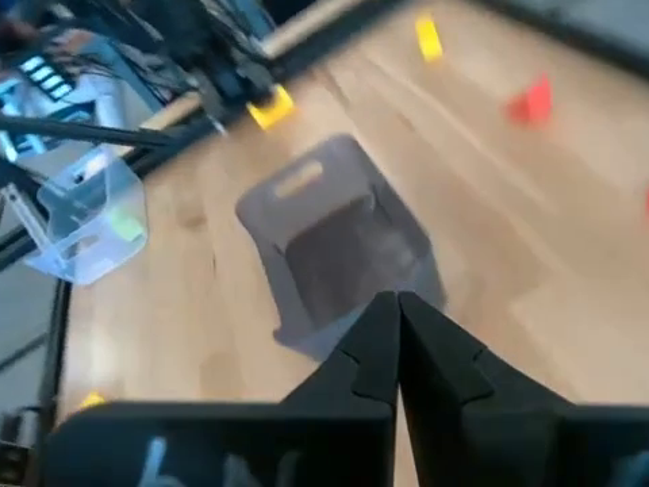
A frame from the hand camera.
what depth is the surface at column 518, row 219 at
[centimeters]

37.5 cm or so.

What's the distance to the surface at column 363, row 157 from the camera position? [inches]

Roughly 16.4 in from the viewpoint.

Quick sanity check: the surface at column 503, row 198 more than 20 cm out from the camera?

Yes.

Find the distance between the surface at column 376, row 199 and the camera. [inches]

18.4 in from the camera.

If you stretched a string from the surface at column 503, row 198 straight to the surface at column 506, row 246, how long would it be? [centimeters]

About 5.4 cm.

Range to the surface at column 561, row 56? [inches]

Roughly 18.0 in.

